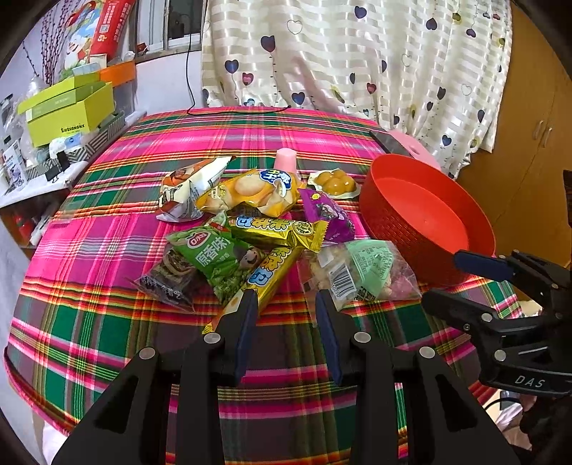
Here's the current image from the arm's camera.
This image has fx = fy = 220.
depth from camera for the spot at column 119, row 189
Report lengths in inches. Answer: 10.4
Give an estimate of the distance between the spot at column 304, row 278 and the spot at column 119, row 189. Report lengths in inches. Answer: 12.1
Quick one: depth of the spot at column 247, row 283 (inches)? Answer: 6.8
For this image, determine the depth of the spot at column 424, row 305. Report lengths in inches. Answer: 4.6
